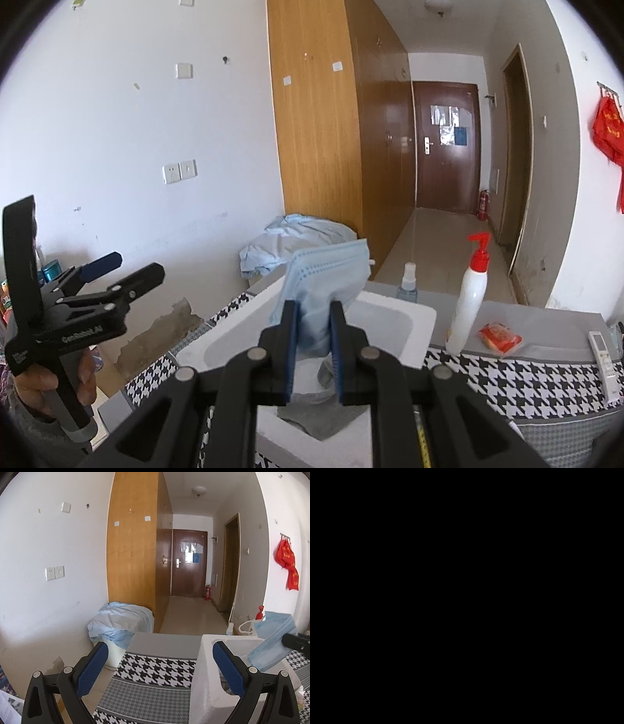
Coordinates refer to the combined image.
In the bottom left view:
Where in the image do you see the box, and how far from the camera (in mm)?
[203,669], 182 mm

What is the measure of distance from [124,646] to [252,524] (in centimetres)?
214.1

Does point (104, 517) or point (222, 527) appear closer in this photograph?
point (104, 517)

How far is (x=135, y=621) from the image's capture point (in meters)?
1.180

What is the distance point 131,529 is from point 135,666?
1341 millimetres

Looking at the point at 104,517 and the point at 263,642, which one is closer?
the point at 263,642

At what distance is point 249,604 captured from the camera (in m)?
1.410

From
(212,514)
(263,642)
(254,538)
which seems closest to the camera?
(263,642)

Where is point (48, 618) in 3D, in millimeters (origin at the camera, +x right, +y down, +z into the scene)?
(-752, 132, 679)

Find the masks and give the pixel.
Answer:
[273, 639]

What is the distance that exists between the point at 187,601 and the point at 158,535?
2400 mm

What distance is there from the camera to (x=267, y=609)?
109.4cm

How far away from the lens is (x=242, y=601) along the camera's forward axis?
64.47 inches

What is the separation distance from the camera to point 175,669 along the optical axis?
34.9cm

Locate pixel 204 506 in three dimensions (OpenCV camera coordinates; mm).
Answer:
(1191, -2302, 2478)

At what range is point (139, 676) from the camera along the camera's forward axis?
32.4cm

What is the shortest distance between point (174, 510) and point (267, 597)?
3211 millimetres

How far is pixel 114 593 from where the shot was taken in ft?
4.986

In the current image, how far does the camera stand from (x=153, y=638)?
20.53 inches
